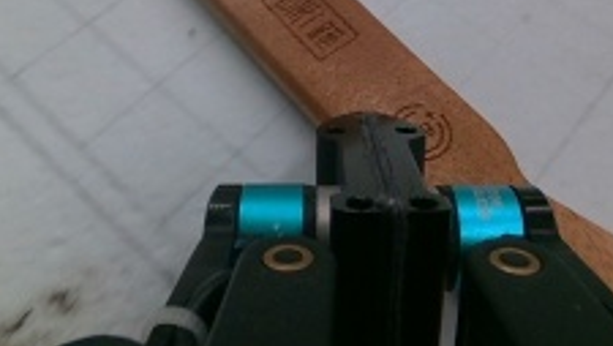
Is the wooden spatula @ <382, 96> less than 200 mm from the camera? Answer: Yes
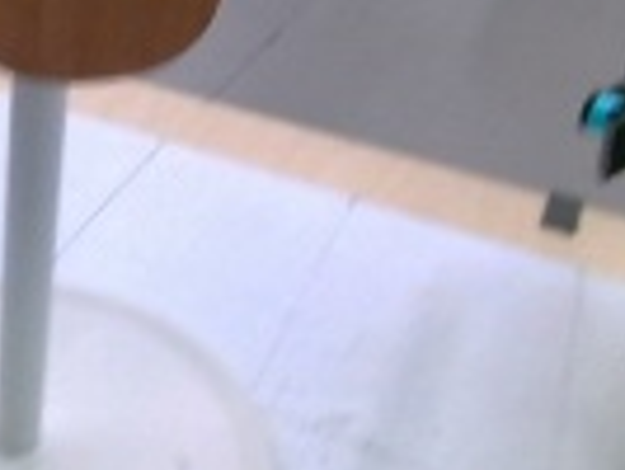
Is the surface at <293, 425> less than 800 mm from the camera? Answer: Yes
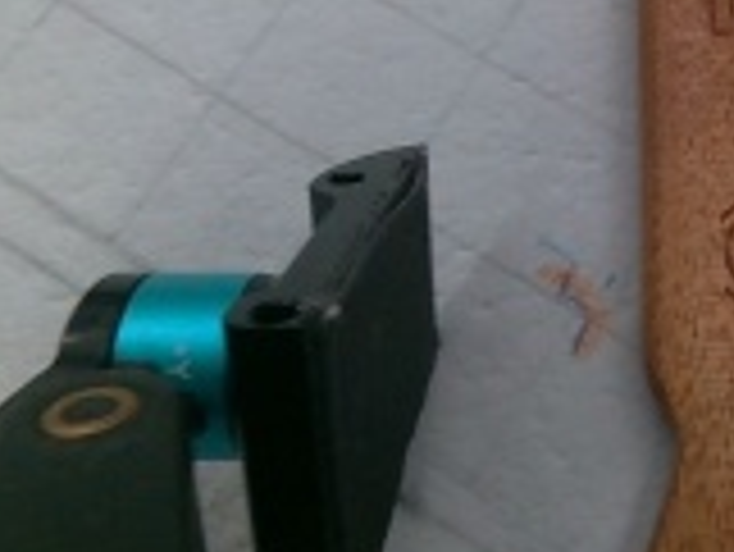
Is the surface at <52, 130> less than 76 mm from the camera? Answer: No
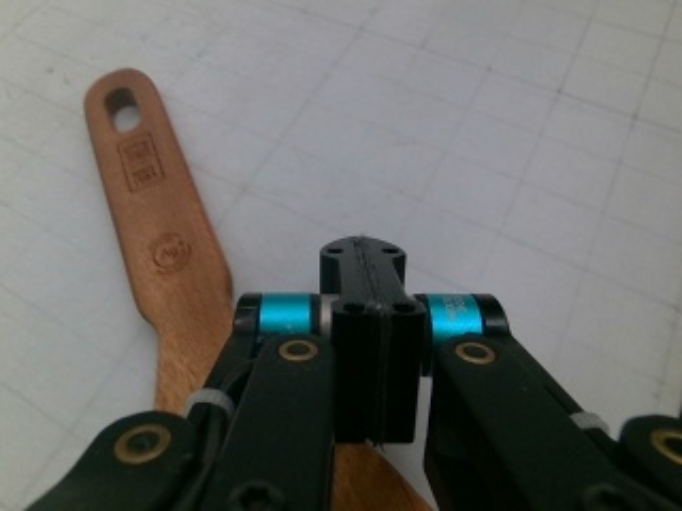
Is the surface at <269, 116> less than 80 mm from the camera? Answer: No
